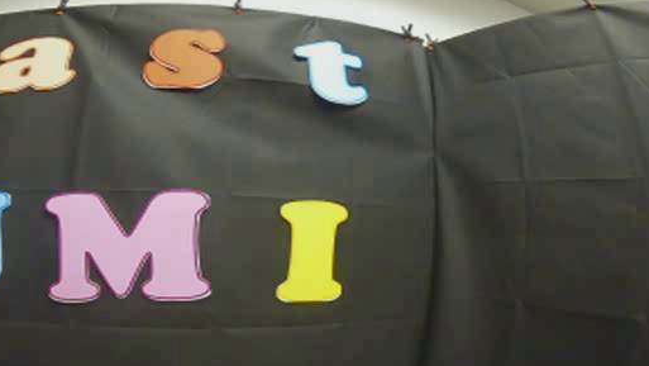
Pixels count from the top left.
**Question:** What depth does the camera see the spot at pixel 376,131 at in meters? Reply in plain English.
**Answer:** Maybe 1.051 m.

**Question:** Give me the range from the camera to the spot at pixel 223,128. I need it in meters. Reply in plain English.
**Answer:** About 0.895 m from the camera.

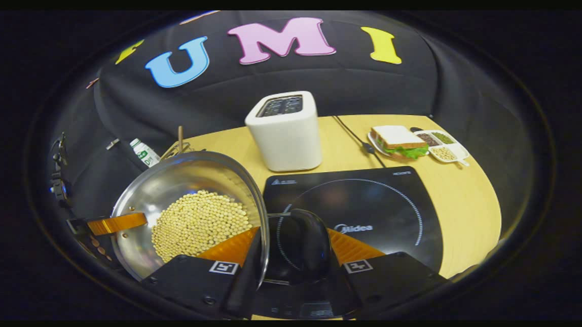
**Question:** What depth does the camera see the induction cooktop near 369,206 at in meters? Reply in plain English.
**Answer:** Maybe 0.182 m.

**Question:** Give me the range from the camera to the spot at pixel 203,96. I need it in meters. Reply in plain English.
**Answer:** About 0.596 m from the camera.

